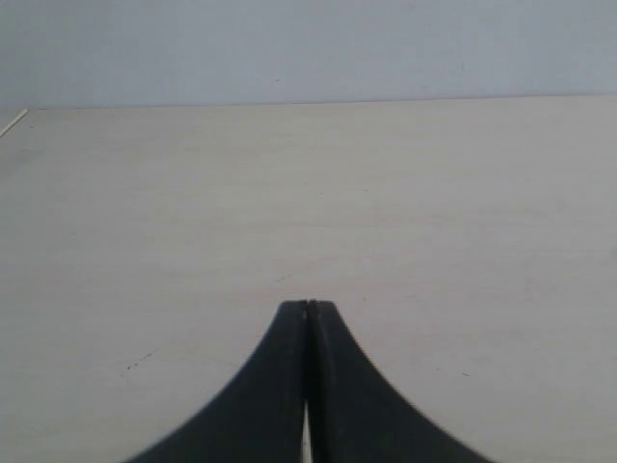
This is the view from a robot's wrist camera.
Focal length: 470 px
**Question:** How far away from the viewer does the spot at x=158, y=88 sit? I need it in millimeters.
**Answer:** around 682 mm

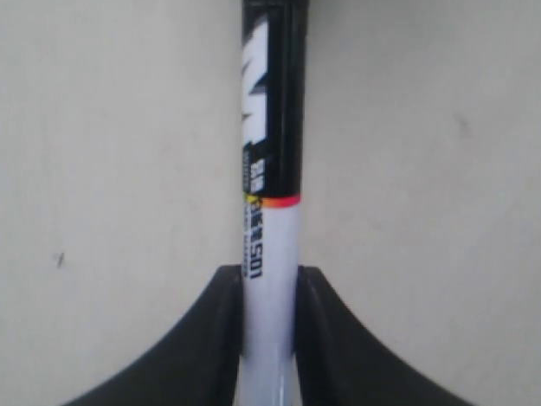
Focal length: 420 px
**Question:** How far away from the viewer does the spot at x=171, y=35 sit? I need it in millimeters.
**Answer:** around 120 mm

